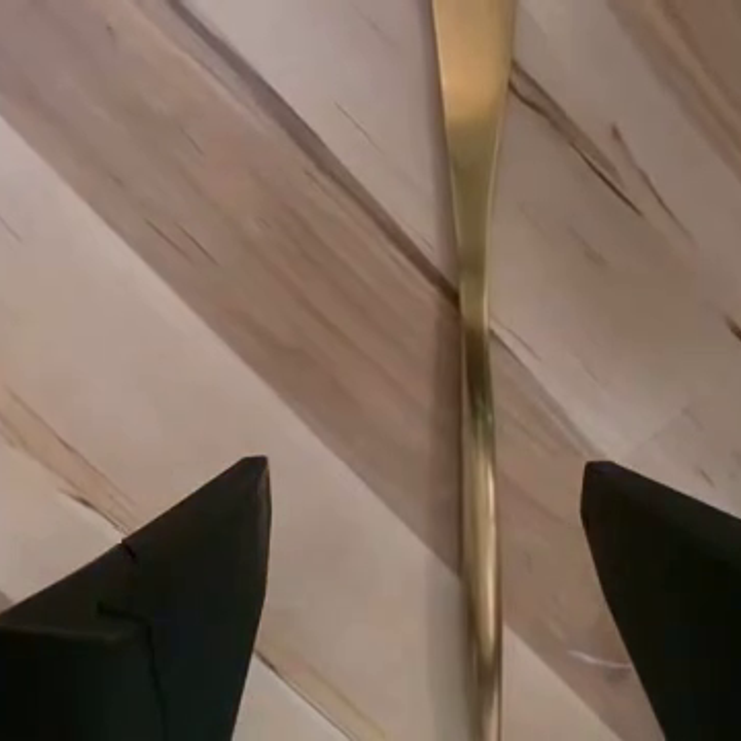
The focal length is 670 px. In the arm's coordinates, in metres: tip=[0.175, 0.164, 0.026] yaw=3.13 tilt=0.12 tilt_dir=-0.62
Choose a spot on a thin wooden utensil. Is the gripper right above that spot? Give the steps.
Thin wooden utensil: pixel (476, 309)
Spot straight below the gripper: (448, 408)
Error right in the image ≈ 0.005 m
Error up in the image ≈ 0.022 m
Image right, in the arm's axes = (cos(yaw), sin(yaw)) = (cos(3.13), sin(3.13)) = (-1.000, 0.012)
Image up, in the arm's axes = (-sin(yaw), cos(yaw)) = (-0.012, -1.000)
Move = error right * image right + error up * image up = 0.005 * (-1.000, 0.012) + 0.022 * (-0.012, -1.000) = (-0.005, -0.022) m
Target = tip + move = (0.175, 0.164) + (-0.005, -0.022) = (0.170, 0.142) m
Length of the move = sqrt((-0.005)^2 + (-0.022)^2) = 0.023 m
Lined up (within 0.02 m)? 0.023 >= 0.02, so no
